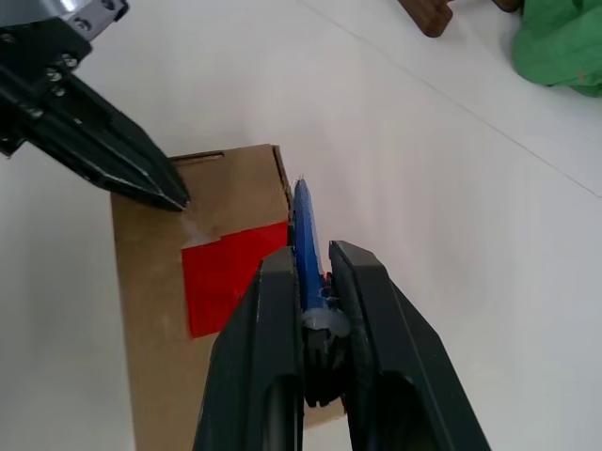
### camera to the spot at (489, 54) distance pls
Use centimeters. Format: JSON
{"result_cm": 35.0}

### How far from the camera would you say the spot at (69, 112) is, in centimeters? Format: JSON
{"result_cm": 14.2}

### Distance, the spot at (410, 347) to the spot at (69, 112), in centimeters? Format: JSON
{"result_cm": 14.9}

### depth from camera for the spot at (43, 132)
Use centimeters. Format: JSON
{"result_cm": 13.8}

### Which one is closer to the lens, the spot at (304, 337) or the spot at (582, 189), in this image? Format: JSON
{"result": "spot at (304, 337)"}

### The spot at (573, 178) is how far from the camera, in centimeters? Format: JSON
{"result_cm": 31.0}

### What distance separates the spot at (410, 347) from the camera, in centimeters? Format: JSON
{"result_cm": 6.1}

